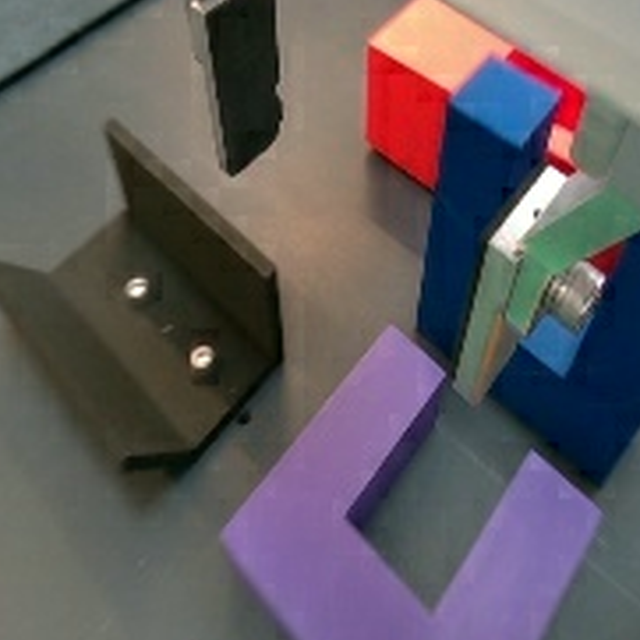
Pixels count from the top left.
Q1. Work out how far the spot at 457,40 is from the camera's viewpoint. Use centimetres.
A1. The spot at 457,40 sits about 30 centimetres away.

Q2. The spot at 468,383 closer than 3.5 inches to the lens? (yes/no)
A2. No.

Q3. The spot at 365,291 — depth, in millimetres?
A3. Roughly 290 millimetres from the viewpoint.

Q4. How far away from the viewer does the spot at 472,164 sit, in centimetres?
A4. 20 centimetres, roughly.

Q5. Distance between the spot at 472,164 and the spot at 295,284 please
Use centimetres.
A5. The distance is about 12 centimetres.

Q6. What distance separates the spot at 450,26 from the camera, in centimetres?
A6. Around 31 centimetres.

